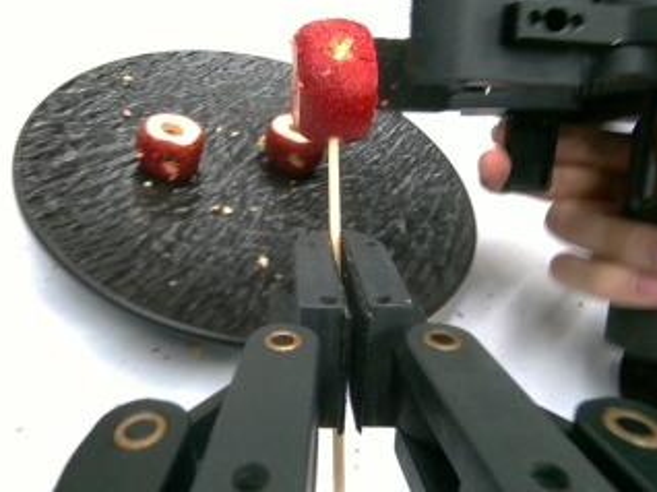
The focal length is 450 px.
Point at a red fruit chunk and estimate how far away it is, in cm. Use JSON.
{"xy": [333, 89], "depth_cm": 9.5}
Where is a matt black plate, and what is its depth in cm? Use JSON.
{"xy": [166, 255], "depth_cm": 16.8}
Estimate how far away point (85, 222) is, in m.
0.166
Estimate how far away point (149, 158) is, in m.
0.194
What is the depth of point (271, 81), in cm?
27.4
